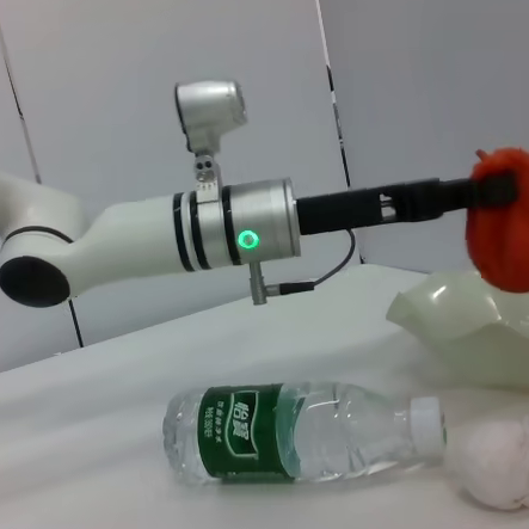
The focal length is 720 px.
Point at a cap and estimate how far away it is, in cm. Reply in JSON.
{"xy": [426, 423], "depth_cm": 42.5}
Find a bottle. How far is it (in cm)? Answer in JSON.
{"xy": [291, 431], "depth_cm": 43.9}
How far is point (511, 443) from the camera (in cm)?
37.4
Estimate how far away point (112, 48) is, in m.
0.89
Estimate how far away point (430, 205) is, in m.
0.46
